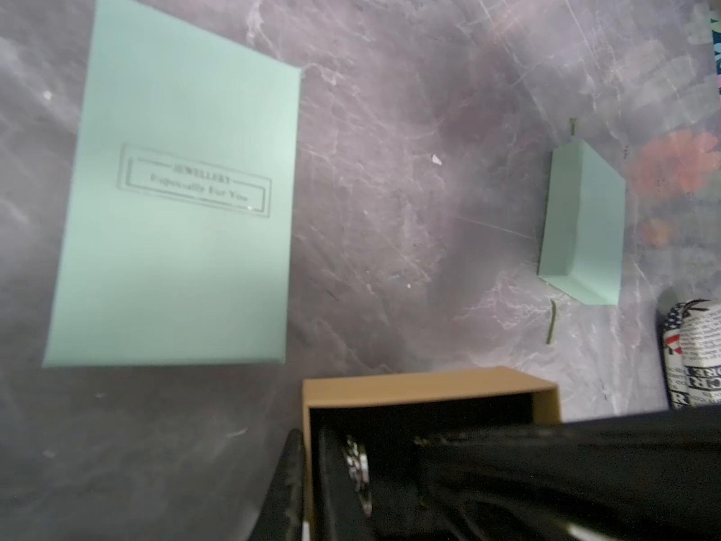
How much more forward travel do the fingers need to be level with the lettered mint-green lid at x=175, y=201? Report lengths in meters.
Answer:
0.008 m more.
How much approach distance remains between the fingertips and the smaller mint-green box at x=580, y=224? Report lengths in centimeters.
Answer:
Estimated 9.8 cm.
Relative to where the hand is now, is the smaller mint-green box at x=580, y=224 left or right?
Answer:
The smaller mint-green box at x=580, y=224? right.
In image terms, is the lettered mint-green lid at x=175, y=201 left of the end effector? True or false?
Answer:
True
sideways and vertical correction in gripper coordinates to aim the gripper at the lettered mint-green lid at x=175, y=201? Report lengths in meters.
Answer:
Move the gripper 0.033 m to the left and 0.070 m up.
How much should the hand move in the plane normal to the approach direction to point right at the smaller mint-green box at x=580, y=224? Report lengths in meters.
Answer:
To center the smaller mint-green box at x=580, y=224 on the tool axis, the gripper moves 0.145 m to the right and 0.034 m up.
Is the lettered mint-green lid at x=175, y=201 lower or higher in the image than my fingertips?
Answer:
The lettered mint-green lid at x=175, y=201 is higher in the image.
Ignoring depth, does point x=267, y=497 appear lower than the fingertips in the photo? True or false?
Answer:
True.
